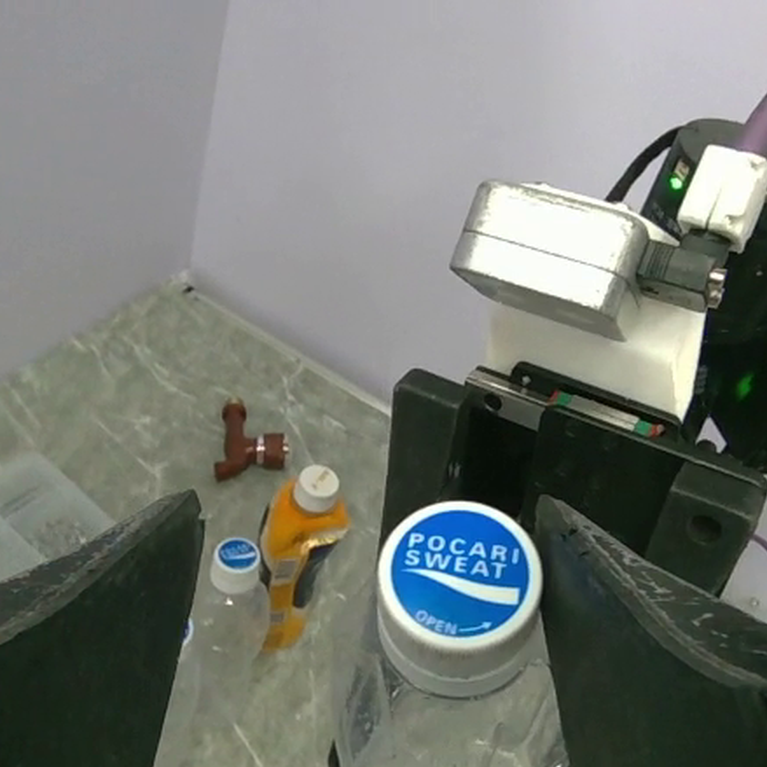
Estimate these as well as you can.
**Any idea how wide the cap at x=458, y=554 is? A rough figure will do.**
roughly 3 cm

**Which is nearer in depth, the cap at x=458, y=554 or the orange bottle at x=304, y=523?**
the cap

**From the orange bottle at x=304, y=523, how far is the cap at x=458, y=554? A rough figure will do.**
roughly 43 cm

